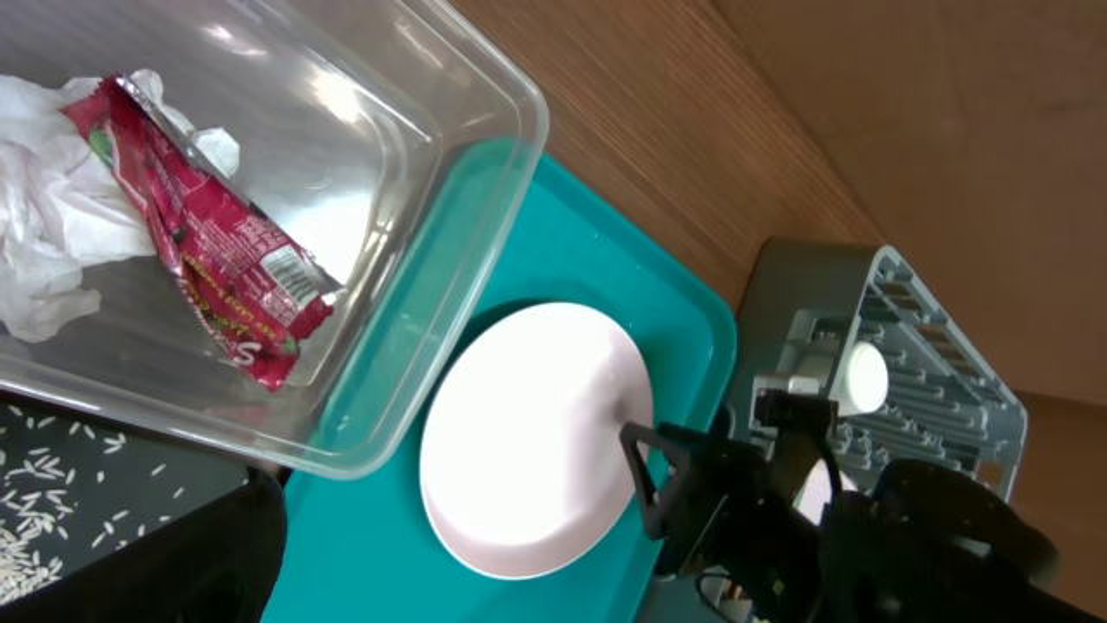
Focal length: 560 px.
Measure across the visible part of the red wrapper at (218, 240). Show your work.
Physical size ≈ 13.0 cm
Edges: (102, 84), (298, 346)
Size in the image = sqrt((298 - 102)^2 + (346 - 84)^2) = 327 px
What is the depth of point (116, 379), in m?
0.253
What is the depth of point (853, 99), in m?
0.488
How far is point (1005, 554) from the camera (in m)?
0.227
